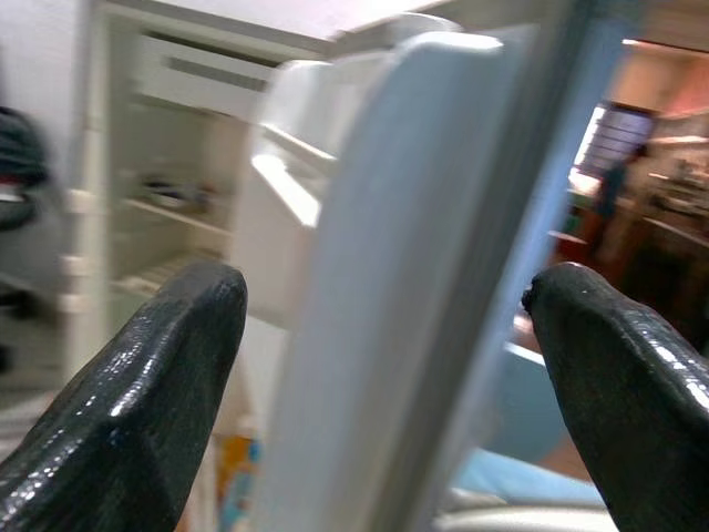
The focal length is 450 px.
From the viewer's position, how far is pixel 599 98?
229mm

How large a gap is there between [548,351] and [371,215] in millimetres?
175

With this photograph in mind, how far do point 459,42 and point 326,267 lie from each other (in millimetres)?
146

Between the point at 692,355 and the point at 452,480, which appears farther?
the point at 452,480

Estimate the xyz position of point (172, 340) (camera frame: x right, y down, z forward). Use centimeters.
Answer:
(-2.7, 1.2, 6.6)

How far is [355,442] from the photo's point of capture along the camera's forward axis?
1.001ft

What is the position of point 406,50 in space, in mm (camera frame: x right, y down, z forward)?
(27, -112, 239)

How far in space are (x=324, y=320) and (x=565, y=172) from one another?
0.16 m

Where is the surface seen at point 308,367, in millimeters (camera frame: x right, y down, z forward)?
(-30, 69, 287)

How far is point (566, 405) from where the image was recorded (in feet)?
0.29

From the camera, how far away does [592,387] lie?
79 mm

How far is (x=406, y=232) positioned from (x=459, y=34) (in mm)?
114

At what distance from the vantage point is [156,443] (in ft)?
0.20

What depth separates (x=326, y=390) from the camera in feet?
0.96

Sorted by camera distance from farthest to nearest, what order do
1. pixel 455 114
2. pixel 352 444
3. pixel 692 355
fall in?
pixel 352 444 → pixel 455 114 → pixel 692 355

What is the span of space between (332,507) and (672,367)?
0.31 meters

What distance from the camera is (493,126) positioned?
25.4cm

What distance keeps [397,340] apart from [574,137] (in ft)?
0.51

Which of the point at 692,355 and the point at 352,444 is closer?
the point at 692,355

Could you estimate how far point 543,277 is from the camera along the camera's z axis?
0.10 meters

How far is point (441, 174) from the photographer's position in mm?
258

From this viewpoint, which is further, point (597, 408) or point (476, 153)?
point (476, 153)

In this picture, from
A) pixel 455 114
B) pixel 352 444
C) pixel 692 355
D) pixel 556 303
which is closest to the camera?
pixel 692 355
